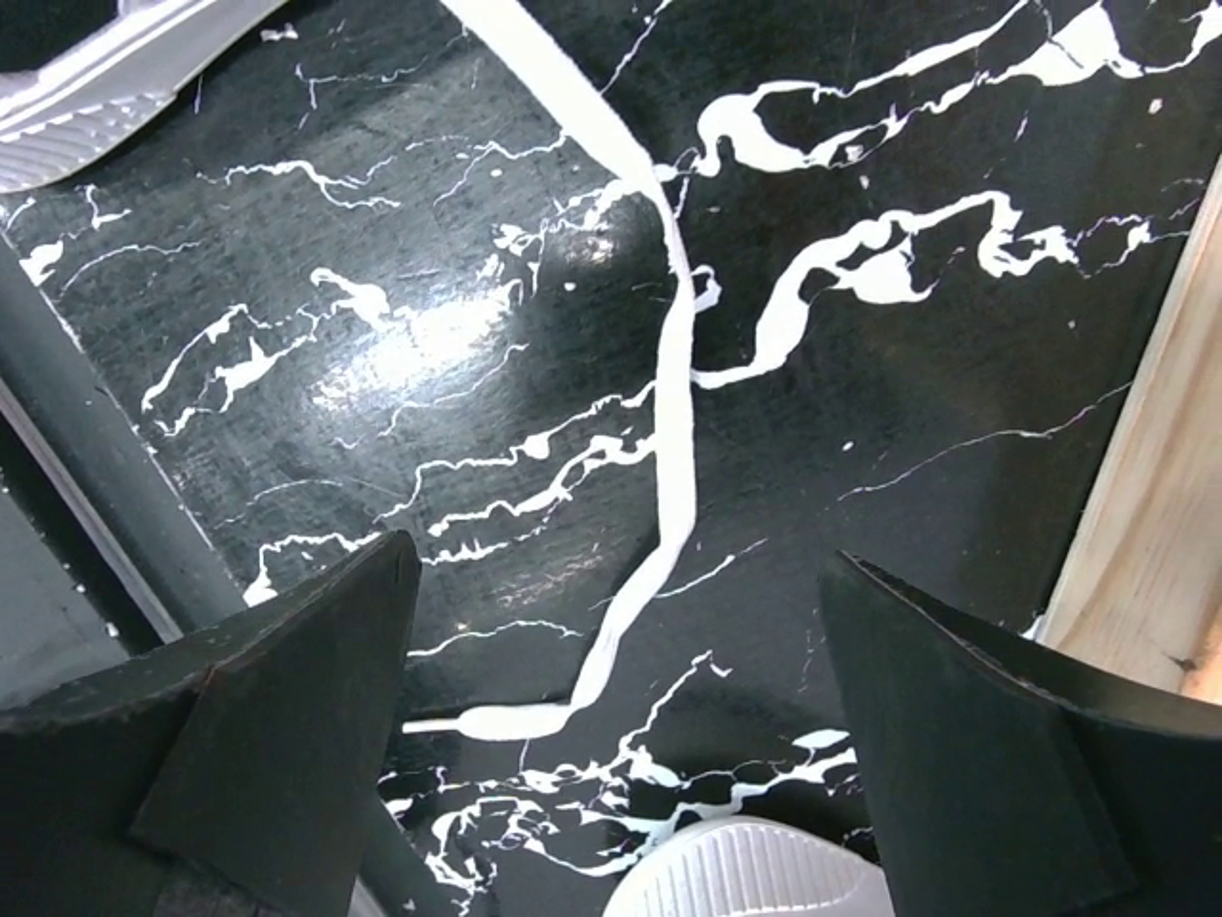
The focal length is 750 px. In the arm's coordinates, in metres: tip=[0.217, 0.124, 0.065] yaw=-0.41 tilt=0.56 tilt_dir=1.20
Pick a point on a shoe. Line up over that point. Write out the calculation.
Shoe: at (69, 109)
Going straight down, the gripper lands at: (617, 475)
Offset right in the picture ≈ -0.111 m
Offset up in the picture ≈ 0.088 m
Picture right, in the arm's axes = (cos(yaw), sin(yaw)) = (cos(-0.41), sin(-0.41)) = (0.917, -0.399)
Picture up, in the arm's axes = (-sin(yaw), cos(yaw)) = (0.399, 0.917)
Move = offset right · picture right + offset up · picture up = -0.111 · (0.917, -0.399) + 0.088 · (0.399, 0.917) = (-0.067, 0.125) m
New position = tip + move = (0.217, 0.124) + (-0.067, 0.125) = (0.150, 0.249) m
Distance to move = √((-0.067)² + 0.125²) = 0.142 m
Lined up before the move (within 0.02 m)? 0.142 ≥ 0.02, so no
